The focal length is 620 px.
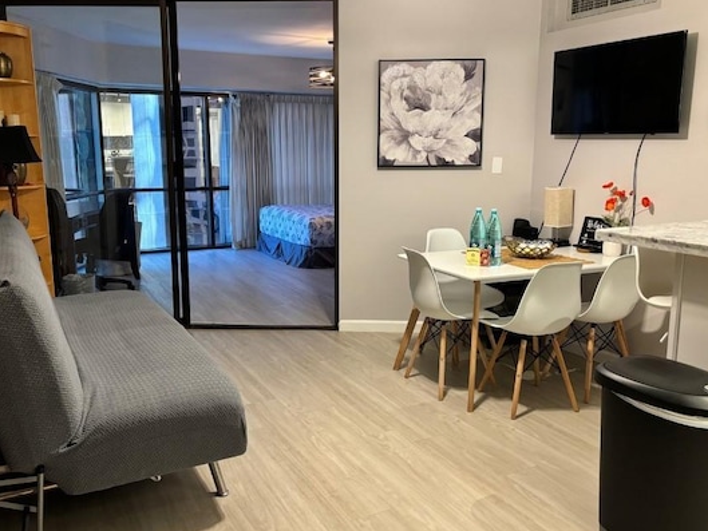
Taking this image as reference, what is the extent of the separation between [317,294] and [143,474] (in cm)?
369

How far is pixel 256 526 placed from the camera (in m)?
2.28

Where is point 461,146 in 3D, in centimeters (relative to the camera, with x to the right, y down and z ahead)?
(75, -84, 435)

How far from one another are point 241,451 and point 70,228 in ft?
10.4

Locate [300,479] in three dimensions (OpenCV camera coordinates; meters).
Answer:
(-0.23, 0.90, 2.60)

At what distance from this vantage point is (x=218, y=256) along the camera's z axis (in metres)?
7.65

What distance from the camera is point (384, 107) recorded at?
14.2ft

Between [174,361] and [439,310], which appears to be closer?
[174,361]

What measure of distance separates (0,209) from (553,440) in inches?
145

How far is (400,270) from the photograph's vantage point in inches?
180

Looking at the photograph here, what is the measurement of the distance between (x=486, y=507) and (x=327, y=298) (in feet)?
11.1

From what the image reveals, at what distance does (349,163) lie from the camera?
14.5 ft

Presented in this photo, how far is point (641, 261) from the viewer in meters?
3.68

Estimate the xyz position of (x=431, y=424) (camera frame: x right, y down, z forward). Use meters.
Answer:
(0.39, 0.80, 3.10)

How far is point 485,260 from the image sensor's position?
3353 millimetres

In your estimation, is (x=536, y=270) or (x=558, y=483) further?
(x=536, y=270)

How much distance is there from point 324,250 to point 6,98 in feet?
11.5

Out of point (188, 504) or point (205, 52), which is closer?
point (188, 504)

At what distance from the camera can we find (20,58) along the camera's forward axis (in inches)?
160

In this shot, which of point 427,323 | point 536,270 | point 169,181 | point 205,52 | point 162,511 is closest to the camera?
point 162,511

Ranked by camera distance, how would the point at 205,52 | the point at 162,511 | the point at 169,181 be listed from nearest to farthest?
1. the point at 162,511
2. the point at 169,181
3. the point at 205,52

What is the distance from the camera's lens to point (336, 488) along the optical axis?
2.53 metres

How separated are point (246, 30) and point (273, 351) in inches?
138
